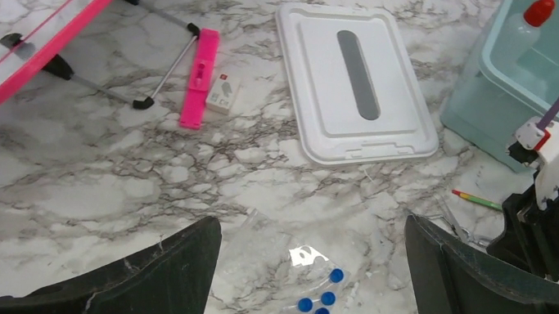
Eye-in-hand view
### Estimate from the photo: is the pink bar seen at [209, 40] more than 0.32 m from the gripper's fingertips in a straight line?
Yep.

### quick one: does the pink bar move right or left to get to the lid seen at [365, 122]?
right

